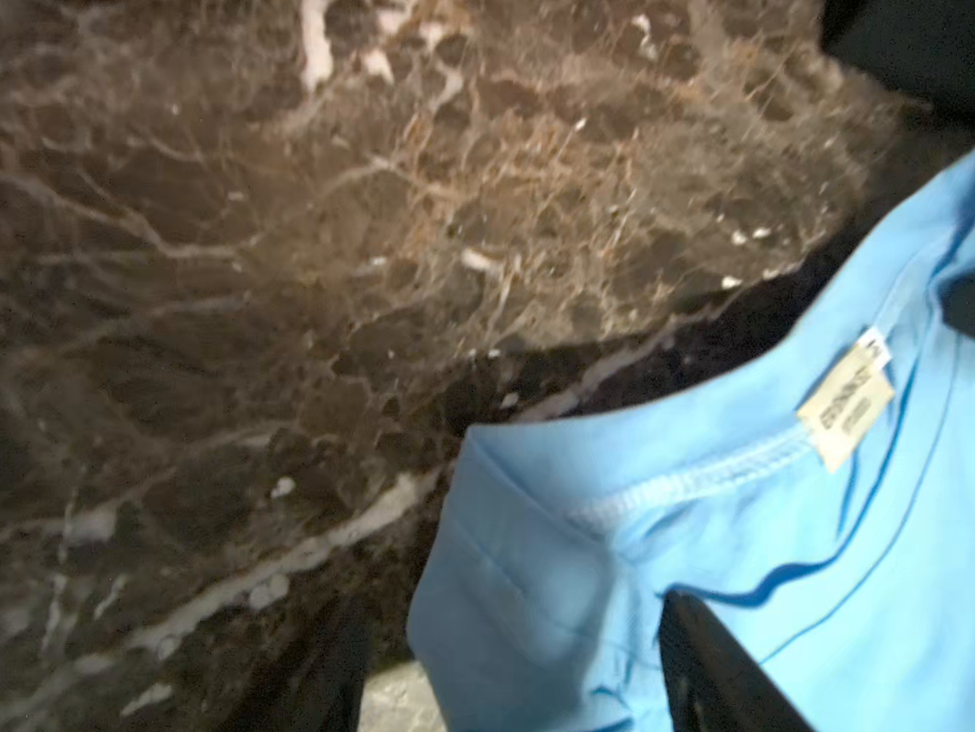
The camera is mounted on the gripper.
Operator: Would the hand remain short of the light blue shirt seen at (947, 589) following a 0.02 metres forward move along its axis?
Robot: Yes.
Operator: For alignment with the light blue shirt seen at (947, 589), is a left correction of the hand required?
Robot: No.
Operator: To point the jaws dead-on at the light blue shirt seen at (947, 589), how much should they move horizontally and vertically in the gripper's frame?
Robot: Right: 0.134 metres; down: 0.044 metres.
